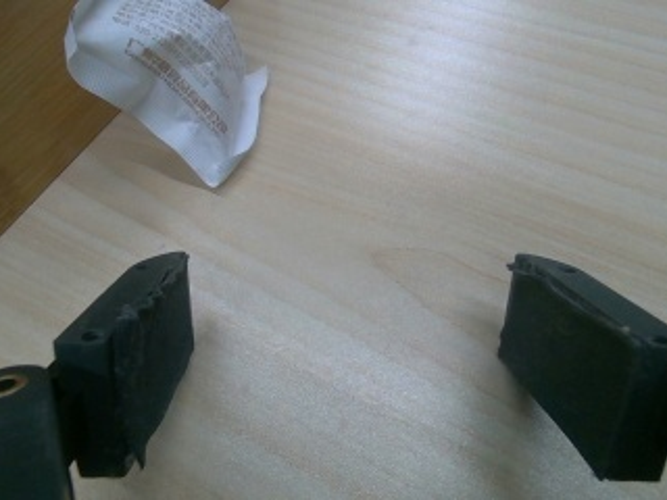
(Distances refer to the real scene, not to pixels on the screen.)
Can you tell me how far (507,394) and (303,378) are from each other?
46mm

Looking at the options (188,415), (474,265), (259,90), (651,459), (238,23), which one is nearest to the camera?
(651,459)

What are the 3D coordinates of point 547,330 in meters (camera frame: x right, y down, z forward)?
(0.036, 0.014, 0.079)

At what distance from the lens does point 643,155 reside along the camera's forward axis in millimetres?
142

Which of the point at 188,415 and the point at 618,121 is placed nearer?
the point at 188,415

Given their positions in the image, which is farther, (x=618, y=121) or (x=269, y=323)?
(x=618, y=121)

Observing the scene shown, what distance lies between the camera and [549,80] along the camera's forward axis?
15.7 centimetres

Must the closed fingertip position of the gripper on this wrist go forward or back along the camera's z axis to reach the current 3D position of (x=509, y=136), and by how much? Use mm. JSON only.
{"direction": "forward", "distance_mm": 30}

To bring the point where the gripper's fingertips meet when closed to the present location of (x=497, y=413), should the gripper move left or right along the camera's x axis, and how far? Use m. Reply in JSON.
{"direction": "right", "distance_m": 0.034}

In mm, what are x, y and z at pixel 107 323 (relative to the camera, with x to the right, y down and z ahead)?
(-32, 11, 62)

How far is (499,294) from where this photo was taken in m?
0.117

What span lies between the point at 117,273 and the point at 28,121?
44 millimetres

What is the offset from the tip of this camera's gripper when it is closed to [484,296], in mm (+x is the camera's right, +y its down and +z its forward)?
(36, 5, 3)

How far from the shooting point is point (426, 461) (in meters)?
0.097

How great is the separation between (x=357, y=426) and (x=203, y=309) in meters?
0.045

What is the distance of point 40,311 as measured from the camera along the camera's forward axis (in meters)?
0.105

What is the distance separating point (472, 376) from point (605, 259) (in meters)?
0.051

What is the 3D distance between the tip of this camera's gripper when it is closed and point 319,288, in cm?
0.6

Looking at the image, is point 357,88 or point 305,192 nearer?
point 305,192

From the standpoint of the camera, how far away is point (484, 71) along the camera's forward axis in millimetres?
157

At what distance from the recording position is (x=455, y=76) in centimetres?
15.6

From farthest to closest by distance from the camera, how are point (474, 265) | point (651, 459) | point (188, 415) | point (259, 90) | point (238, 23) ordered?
point (238, 23) > point (259, 90) > point (474, 265) > point (188, 415) > point (651, 459)

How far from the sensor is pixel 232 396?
0.100 m

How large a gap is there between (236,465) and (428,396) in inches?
1.74

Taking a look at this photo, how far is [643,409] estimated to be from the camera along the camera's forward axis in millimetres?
63

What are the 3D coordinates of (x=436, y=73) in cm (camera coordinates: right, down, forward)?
(3.5, -6.0, 15.6)

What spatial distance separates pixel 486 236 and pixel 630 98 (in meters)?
0.079
